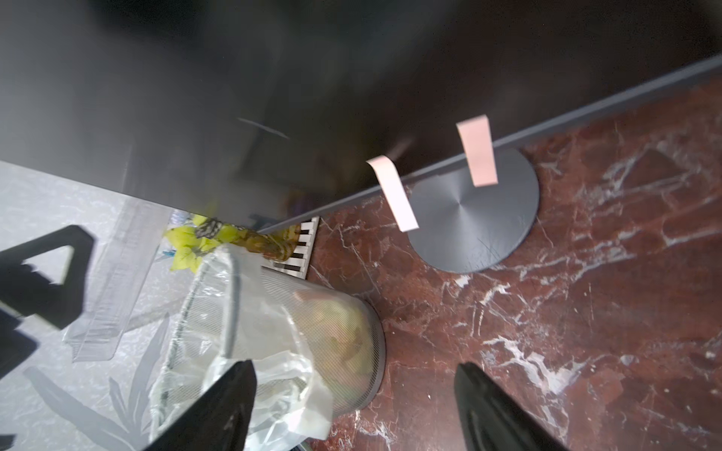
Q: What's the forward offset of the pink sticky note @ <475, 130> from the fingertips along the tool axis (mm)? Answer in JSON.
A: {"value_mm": 136}
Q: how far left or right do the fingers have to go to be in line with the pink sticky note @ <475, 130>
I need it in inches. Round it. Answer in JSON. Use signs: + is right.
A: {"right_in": 3}
